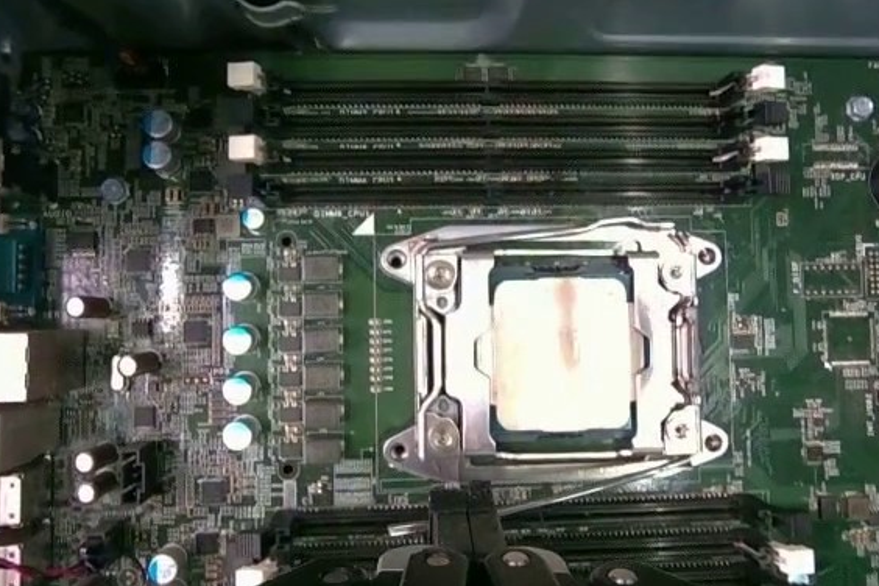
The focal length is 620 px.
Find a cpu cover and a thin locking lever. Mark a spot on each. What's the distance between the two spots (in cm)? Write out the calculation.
Cpu cover: at (452, 362), depth ≈ 17.7 cm
Thin locking lever: at (602, 483), depth ≈ 18.0 cm
Difference across the image ≈ 5.7 cm
Depth difference = 18.0 - 17.7 = 0.3 cm
Total distance = sqrt(difference across the image^2 + depth difference^2) = sqrt(5.7^2 + 0.3^2) = 5.7 cm
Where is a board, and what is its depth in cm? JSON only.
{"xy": [116, 222], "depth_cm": 17.9}
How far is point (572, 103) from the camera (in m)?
0.187
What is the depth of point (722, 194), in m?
0.184
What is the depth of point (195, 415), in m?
0.177
